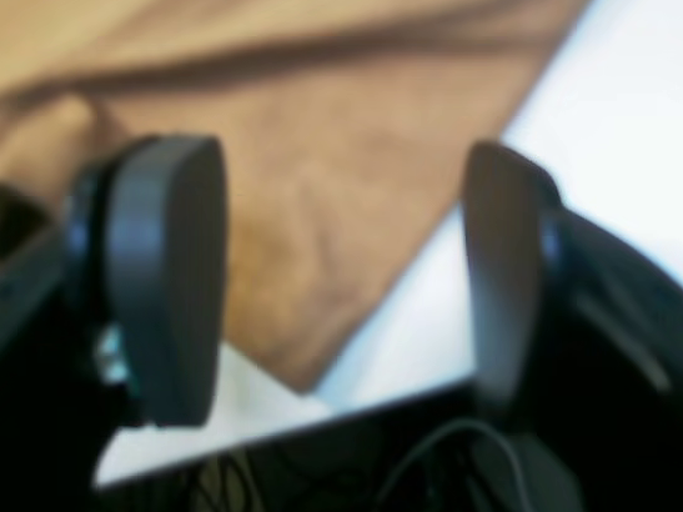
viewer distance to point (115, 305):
83 mm.
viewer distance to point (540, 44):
142 mm.
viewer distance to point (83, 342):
87 mm.
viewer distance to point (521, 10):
143 mm.
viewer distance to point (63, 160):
178 mm.
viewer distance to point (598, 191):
135 mm.
